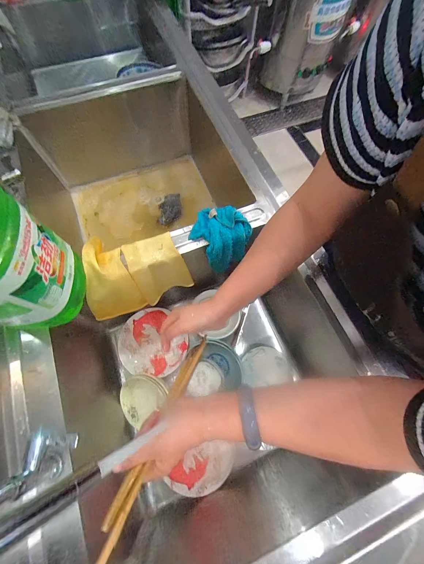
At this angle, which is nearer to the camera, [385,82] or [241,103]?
[385,82]

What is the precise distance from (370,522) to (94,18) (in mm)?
1717

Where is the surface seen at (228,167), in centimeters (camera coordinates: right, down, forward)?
(6.4, -44.9, 92.6)

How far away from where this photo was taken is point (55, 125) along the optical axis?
768 mm

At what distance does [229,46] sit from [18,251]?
191.2 centimetres

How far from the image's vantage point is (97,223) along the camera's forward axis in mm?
867

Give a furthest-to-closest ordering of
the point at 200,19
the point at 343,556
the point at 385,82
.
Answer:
the point at 200,19, the point at 343,556, the point at 385,82

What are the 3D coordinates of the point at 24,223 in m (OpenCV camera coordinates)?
(-0.249, -0.078, 0.314)

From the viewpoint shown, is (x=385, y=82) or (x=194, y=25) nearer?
(x=385, y=82)

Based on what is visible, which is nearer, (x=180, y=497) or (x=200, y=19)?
(x=180, y=497)

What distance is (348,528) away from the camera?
0.346 meters

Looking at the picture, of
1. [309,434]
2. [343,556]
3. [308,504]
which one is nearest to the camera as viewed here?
[309,434]

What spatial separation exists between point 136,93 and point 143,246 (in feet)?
1.866

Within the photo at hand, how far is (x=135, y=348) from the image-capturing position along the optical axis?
0.693 metres

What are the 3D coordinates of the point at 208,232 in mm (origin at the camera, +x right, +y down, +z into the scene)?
(-7, -106, 507)

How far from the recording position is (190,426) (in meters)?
0.293

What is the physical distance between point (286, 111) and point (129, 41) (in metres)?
1.180

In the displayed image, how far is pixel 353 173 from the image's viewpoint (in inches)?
9.46

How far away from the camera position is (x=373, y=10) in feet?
5.598

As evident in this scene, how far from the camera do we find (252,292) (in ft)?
1.267

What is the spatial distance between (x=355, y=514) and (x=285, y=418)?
24.6cm

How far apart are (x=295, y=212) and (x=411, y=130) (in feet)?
0.583

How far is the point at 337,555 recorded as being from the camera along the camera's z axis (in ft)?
1.104
